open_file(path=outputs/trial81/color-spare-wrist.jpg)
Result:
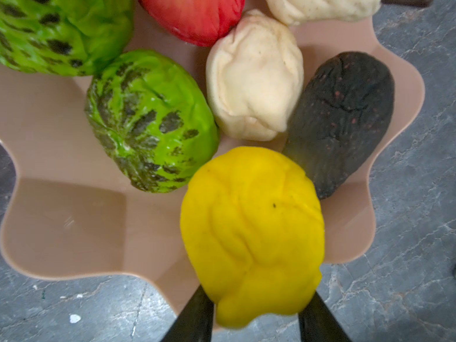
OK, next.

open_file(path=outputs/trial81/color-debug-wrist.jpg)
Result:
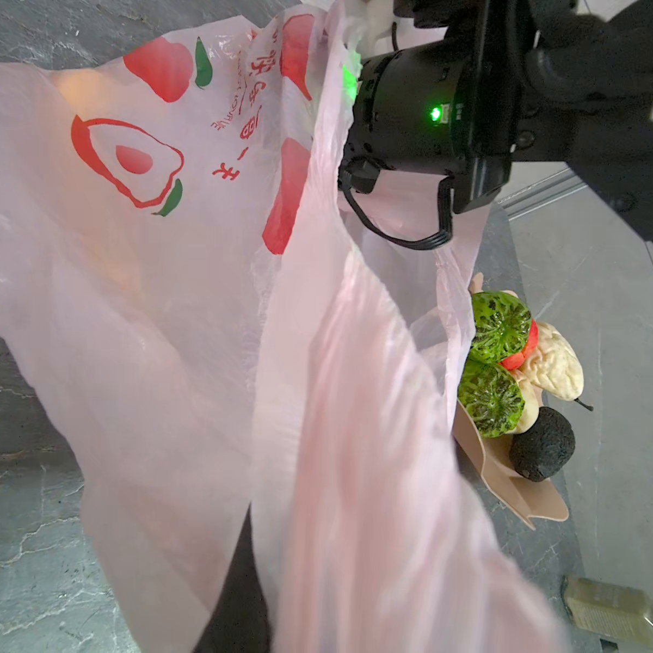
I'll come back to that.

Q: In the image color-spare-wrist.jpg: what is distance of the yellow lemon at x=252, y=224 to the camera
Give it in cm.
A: Depth: 6.9 centimeters.
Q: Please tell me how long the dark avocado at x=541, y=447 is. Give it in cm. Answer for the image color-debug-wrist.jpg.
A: Roughly 8.2 centimeters.
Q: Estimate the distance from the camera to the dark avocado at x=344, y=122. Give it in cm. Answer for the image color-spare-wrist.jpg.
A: Approximately 10.3 centimeters.
